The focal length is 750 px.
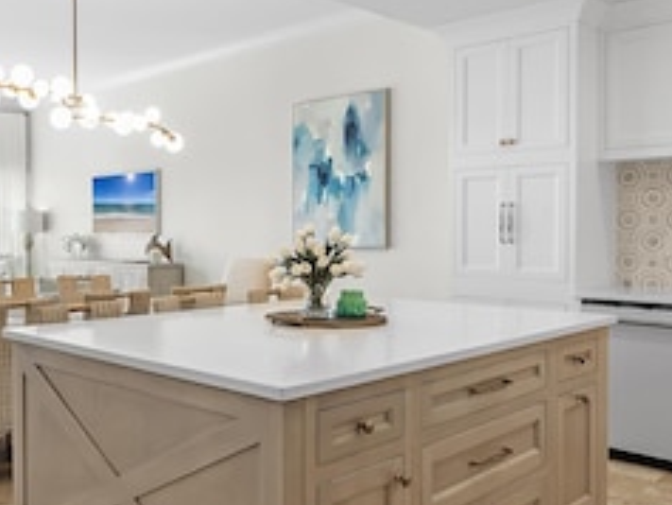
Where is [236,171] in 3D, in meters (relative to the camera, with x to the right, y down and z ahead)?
(-0.89, -0.70, 6.38)

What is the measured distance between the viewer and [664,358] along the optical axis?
13.2 feet

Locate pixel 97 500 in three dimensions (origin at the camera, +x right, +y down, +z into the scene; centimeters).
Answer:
(-67, 69, 200)

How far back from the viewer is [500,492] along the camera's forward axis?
2.39m

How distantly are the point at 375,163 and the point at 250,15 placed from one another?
1426 millimetres

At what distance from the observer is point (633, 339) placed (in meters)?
4.09

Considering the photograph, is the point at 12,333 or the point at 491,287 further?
the point at 491,287

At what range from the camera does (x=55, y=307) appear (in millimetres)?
3018

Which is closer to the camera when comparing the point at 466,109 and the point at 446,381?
the point at 446,381

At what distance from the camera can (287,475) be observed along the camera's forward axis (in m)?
1.60

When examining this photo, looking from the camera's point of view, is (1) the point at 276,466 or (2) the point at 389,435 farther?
(2) the point at 389,435

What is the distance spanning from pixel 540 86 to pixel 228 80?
9.79 ft

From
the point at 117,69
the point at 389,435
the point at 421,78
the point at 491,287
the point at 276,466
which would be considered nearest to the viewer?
the point at 276,466

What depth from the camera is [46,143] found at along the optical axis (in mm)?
8099

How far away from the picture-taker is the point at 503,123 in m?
4.42

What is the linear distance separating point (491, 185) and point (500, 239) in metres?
0.31

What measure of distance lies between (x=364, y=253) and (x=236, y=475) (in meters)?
3.99

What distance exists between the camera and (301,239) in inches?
109

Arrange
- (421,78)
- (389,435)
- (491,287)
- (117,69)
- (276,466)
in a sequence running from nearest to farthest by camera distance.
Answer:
(276,466) → (389,435) → (491,287) → (421,78) → (117,69)

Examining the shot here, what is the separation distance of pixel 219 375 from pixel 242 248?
474 centimetres

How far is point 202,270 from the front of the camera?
6.68m

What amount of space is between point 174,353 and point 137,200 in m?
5.46

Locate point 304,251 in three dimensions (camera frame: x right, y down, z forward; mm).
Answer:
(-133, -7, 2728)
